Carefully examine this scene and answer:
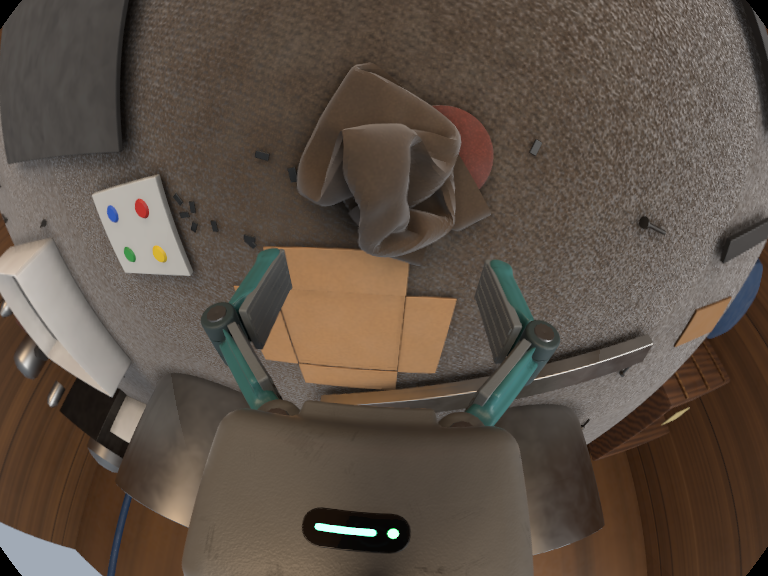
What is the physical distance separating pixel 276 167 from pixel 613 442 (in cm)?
187.8

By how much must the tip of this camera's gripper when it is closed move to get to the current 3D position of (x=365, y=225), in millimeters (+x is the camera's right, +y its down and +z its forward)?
(-11, -32, 38)

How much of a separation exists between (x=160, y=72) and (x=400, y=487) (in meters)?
0.36

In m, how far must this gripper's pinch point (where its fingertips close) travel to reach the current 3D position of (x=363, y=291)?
0.18

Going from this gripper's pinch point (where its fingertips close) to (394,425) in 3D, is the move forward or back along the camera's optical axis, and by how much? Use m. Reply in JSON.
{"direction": "back", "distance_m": 0.080}

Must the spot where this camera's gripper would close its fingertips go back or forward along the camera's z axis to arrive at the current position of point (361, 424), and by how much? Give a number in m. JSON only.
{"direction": "back", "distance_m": 0.080}

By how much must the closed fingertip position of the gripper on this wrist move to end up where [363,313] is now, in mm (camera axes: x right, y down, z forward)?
(-25, 39, 208)

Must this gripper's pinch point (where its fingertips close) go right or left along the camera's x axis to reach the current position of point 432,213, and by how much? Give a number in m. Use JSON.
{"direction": "right", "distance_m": 0.041}

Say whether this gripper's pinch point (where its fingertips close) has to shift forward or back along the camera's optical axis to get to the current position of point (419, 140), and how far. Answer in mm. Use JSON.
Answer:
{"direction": "forward", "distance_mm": 23}

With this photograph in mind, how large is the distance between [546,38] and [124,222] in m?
0.51

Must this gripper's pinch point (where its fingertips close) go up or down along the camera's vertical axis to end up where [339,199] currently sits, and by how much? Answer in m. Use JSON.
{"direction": "up", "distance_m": 0.056}

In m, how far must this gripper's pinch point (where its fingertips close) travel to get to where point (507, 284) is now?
0.06

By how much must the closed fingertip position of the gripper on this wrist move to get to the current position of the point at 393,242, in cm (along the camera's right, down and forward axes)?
(0.7, -2.6, 6.7)

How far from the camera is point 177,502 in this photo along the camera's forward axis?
304 mm

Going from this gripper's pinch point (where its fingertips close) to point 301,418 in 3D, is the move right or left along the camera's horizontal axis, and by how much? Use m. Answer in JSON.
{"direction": "left", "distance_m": 0.018}

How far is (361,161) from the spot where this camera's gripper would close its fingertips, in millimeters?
61

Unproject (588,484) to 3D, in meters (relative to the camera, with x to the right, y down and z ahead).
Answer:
(0.429, 0.412, 0.368)

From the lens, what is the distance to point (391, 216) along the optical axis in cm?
17.5

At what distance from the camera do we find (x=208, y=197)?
250 millimetres

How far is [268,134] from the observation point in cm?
21.0
